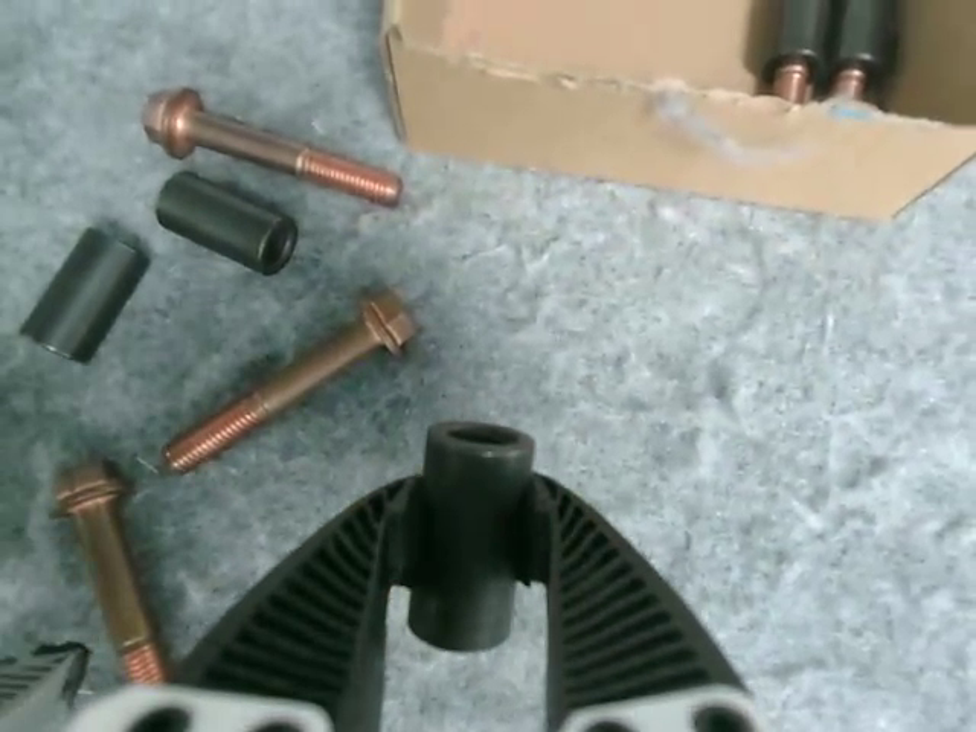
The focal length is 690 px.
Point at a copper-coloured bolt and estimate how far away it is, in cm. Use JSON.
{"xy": [385, 327], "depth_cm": 18.8}
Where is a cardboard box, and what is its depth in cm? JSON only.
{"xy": [615, 90], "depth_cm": 16.9}
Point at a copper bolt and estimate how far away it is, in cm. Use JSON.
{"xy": [177, 122], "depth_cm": 19.8}
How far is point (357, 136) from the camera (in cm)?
21.4
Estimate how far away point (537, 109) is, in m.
0.18
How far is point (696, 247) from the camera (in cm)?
21.1
